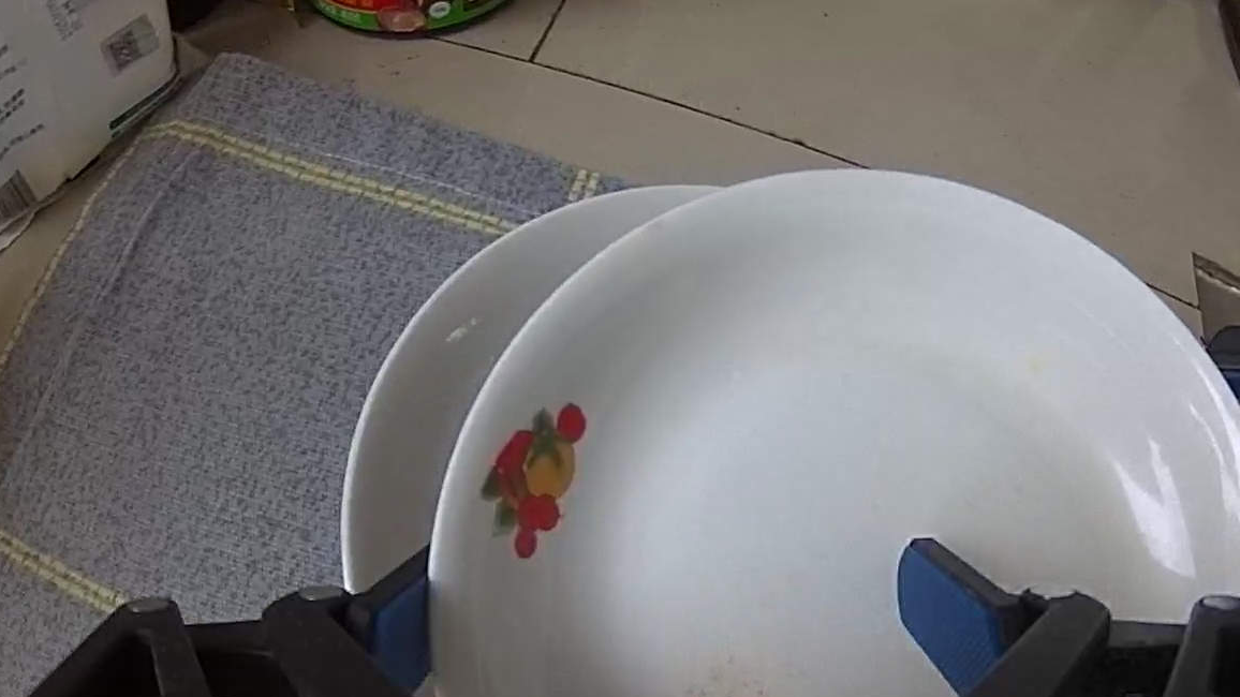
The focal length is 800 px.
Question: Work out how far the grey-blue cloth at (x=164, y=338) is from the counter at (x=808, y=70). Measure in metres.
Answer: 0.247

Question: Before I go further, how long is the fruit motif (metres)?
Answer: 0.023

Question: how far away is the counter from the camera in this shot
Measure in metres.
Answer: 0.296

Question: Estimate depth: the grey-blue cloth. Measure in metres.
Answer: 0.196

